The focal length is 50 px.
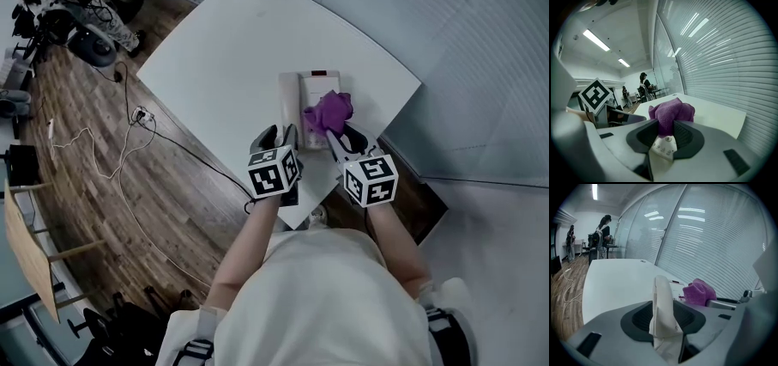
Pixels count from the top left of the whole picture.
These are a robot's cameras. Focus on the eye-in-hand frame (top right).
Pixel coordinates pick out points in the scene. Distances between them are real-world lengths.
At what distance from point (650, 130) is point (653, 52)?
2.595m

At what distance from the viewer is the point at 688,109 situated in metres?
0.107

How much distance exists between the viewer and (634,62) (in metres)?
3.953

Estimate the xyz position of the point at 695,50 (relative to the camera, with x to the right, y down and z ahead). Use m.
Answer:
(0.237, -0.326, 0.320)

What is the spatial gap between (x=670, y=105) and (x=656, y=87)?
7.607ft

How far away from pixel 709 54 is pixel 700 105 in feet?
1.118

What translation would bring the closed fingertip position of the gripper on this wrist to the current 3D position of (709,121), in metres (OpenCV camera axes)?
(0.202, 0.077, 0.071)

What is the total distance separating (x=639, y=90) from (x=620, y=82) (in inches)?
128.20

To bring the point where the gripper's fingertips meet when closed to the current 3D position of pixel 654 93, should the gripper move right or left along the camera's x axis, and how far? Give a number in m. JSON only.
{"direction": "left", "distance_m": 0.504}

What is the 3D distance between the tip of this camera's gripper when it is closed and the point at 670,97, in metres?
0.593

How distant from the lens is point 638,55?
3282 millimetres

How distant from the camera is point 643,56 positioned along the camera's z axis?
358.3 centimetres

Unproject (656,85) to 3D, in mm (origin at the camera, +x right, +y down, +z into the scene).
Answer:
(-404, -321, 2389)

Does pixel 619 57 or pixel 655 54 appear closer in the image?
pixel 655 54

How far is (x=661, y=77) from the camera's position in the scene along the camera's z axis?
5.836ft

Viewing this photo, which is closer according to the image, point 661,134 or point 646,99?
point 661,134

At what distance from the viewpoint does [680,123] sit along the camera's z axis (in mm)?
76

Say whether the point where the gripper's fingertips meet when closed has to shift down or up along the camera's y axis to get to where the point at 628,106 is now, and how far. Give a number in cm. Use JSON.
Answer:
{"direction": "down", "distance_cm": 102.8}

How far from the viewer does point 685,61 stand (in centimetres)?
49.7

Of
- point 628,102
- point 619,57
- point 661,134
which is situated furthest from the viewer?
point 628,102

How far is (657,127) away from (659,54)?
161.0 cm

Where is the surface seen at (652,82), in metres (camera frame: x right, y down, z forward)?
(-1.076, -0.857, 4.505)

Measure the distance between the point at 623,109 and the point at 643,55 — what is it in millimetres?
4235

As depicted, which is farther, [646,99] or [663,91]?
[663,91]

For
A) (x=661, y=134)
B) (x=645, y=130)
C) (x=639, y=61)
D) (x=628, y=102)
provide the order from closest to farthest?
1. (x=645, y=130)
2. (x=661, y=134)
3. (x=628, y=102)
4. (x=639, y=61)

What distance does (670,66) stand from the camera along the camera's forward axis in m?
0.870

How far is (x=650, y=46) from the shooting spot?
218.9 cm
